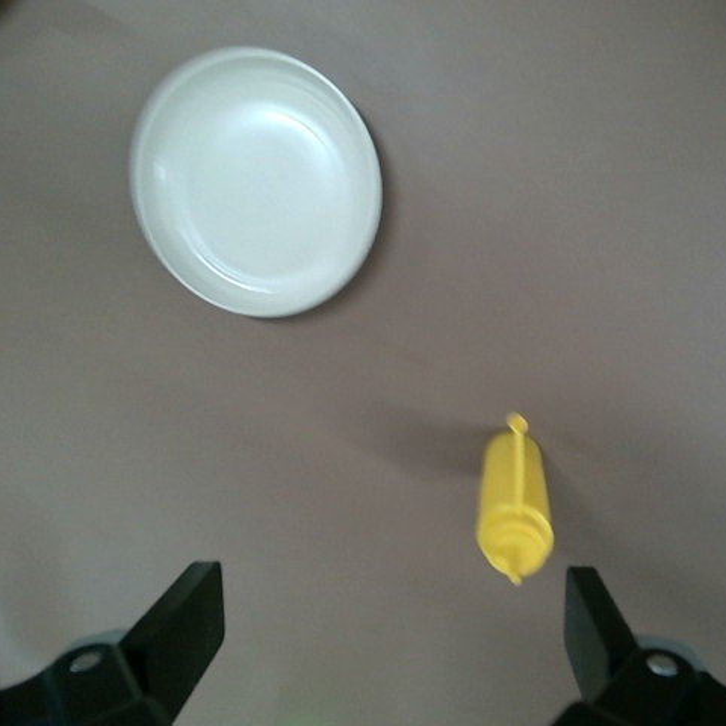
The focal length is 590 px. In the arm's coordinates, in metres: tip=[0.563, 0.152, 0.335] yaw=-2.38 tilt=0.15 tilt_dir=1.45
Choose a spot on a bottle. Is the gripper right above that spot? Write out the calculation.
Bottle: at (513, 507)
Where the gripper would land: (466, 353)
Error right in the image ≈ 0.038 m
Error up in the image ≈ -0.075 m
Image right, in the arm's axes = (cos(yaw), sin(yaw)) = (cos(-2.38), sin(-2.38)) = (-0.724, -0.690)
Image up, in the arm's axes = (-sin(yaw), cos(yaw)) = (0.690, -0.724)
Move = error right × image right + error up × image up = 0.038 × (-0.724, -0.690) + (-0.075) × (0.690, -0.724) = (-0.079, 0.028) m
Target = tip + move = (0.563, 0.152) + (-0.079, 0.028) = (0.484, 0.180) m
Length of the move = √((-0.079)² + 0.028²) = 0.084 m
Lined up (within 0.02 m)? 0.084 ≥ 0.02, so no
